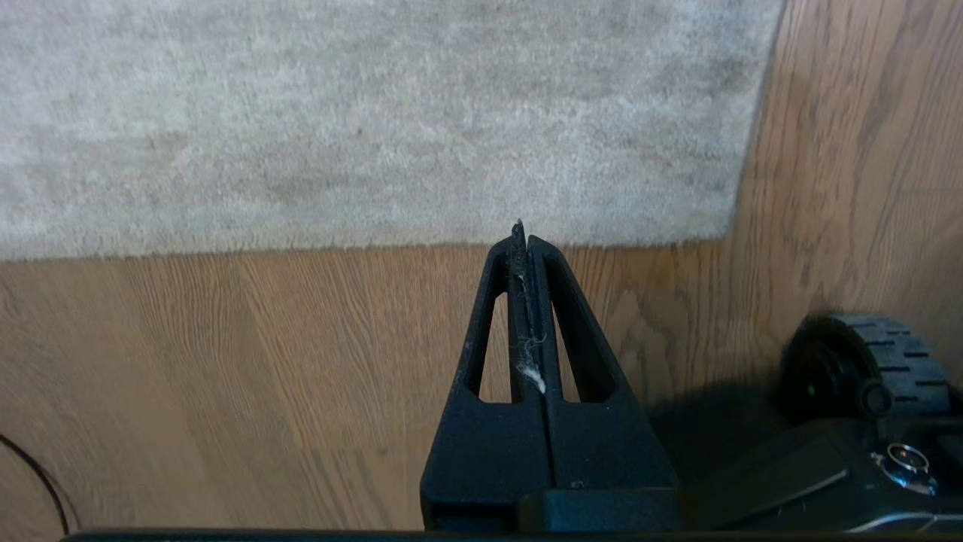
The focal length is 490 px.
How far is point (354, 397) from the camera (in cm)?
58.5
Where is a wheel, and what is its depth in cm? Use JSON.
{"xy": [861, 369], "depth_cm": 43.0}
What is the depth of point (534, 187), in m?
0.44
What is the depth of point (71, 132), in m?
0.44
